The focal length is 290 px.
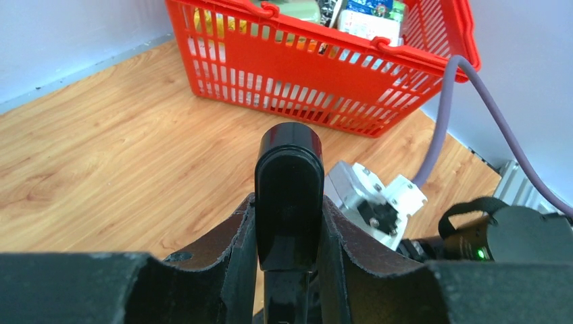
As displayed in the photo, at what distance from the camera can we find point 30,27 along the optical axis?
16.94 inches

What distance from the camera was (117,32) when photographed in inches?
21.21

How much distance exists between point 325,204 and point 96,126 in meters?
0.50

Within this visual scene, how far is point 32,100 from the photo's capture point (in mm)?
477

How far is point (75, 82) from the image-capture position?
0.51 m

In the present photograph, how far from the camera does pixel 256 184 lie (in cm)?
11.4

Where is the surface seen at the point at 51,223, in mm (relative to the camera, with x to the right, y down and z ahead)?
(-337, 83, 404)

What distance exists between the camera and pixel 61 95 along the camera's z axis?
0.49 m

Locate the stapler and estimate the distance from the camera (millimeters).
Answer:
(288, 196), 115 millimeters

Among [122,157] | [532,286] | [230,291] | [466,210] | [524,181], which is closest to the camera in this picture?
[532,286]

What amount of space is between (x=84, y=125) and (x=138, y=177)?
0.434 feet

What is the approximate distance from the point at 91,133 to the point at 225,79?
0.778 feet

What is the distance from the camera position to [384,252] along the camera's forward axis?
78 millimetres

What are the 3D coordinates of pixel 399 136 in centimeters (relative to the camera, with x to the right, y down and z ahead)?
(23.1, -6.0, 62.8)

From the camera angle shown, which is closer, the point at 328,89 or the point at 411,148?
the point at 328,89

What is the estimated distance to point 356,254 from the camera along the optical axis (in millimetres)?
76

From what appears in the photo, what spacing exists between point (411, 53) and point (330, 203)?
320 mm

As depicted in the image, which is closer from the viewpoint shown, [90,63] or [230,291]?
[230,291]
